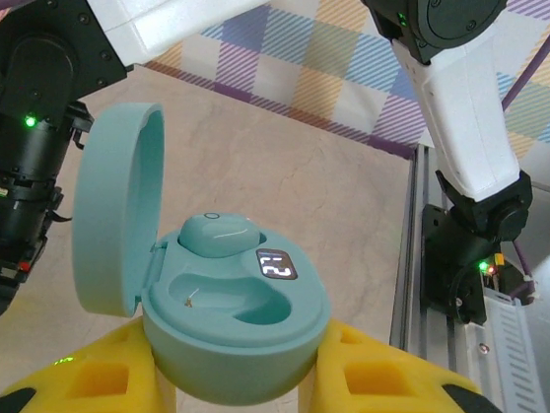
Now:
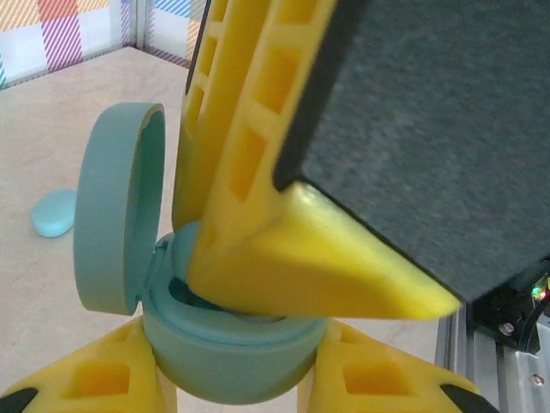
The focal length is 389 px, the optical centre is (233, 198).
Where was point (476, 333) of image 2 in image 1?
[429, 309]
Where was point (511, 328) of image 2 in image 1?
[459, 303]
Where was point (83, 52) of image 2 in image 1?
hidden
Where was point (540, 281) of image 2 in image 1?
[489, 258]
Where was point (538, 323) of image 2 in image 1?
[485, 296]
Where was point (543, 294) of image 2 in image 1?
[491, 269]
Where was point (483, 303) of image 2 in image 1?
[434, 280]
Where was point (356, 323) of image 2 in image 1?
hidden
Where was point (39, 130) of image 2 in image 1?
out of view
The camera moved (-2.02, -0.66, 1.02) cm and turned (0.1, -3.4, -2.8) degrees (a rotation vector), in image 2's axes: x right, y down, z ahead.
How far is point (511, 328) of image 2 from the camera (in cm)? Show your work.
Same point in image 1: (459, 303)
Lens distortion: small
Corrected for the turn = (459, 303) rotated by (-0.1, 3.4, 2.8) degrees = (485, 320)
Disparity in x = 485 − 511 = -26 px
Pixels from centre = 485 − 233 = 252 px
Depth = (focal length × move right − pixels from centre × move ahead) / disparity = (389 × (-2.02) − 252 × 1.02) / (-26) = (-785.78 − 257.04) / (-26) = -1042.82 / (-26) = 40.1 cm
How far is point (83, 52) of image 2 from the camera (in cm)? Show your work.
Same point in image 1: hidden, so can't triangulate
Depth by eye ≈ 77.9 cm
